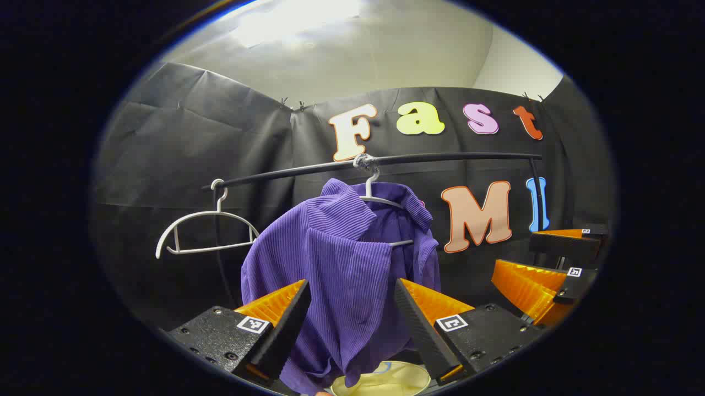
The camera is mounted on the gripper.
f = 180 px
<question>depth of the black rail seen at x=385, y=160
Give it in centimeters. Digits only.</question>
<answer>31.5</answer>
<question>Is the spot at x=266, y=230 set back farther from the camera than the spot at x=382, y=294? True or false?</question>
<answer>True.</answer>
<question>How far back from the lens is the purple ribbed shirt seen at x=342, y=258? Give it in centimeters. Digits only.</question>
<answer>19.8</answer>
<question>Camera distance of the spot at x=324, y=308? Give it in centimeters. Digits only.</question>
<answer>18.7</answer>
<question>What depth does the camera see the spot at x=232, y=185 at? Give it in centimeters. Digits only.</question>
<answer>34.6</answer>
